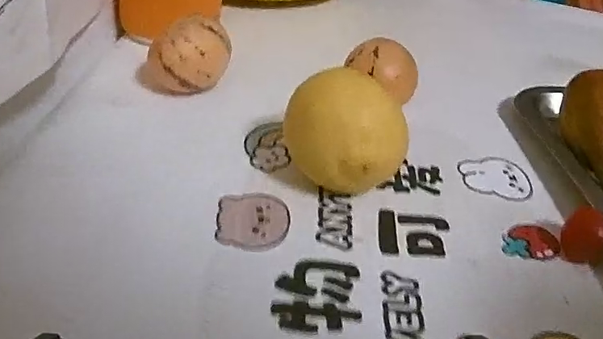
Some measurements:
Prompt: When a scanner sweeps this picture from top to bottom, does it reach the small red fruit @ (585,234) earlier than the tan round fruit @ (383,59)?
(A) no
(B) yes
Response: (A) no

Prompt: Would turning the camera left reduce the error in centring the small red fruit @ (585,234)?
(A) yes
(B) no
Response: (B) no

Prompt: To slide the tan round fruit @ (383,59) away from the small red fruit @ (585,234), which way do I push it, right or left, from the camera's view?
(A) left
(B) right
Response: (A) left

